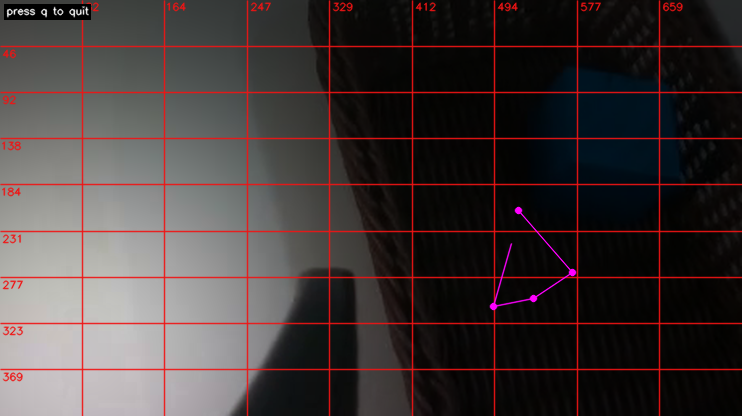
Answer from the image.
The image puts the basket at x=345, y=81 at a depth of 434 mm.
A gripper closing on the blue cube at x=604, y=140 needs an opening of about 70 mm.
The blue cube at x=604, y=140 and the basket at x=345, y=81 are 115 mm apart.
